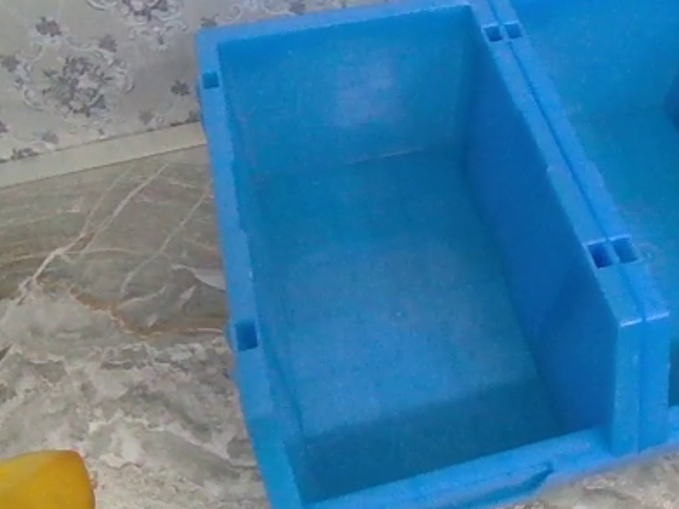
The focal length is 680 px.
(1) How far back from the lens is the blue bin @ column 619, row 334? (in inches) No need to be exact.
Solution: 10 inches.
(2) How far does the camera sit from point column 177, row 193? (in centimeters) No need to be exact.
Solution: 44 centimeters.
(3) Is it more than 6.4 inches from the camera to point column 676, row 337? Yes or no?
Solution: Yes.
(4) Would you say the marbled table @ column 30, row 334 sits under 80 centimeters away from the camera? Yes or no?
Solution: Yes.
